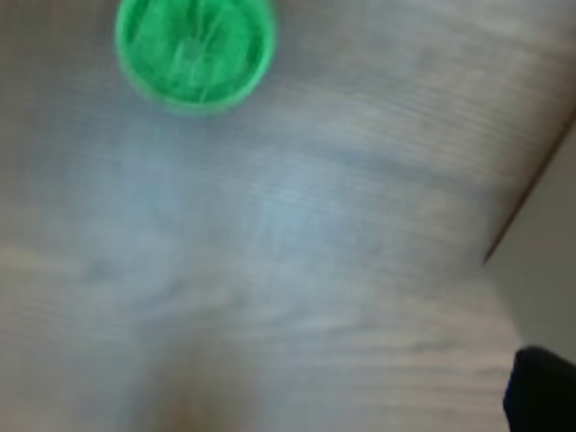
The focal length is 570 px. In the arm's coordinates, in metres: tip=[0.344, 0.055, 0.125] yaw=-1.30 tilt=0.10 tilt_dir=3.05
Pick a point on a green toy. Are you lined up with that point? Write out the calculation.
Green toy: at (196, 23)
Going straight down, the gripper lands at: (245, 96)
Offset right in the picture ≈ -0.016 m
Offset up in the picture ≈ 0.024 m
Picture right, in the arm's axes = (cos(yaw), sin(yaw)) = (cos(-1.30), sin(-1.30)) = (0.267, -0.964)
Picture up, in the arm's axes = (-sin(yaw), cos(yaw)) = (0.964, 0.267)
Move = offset right * picture right + offset up * picture up = -0.016 * (0.267, -0.964) + 0.024 * (0.964, 0.267) = (0.019, 0.022) m
Target = tip + move = (0.344, 0.055) + (0.019, 0.022) = (0.363, 0.077) m
Length of the move = sqrt(0.019^2 + 0.022^2) = 0.029 m
Lined up (within 0.02 m)? 0.029 >= 0.02, so no
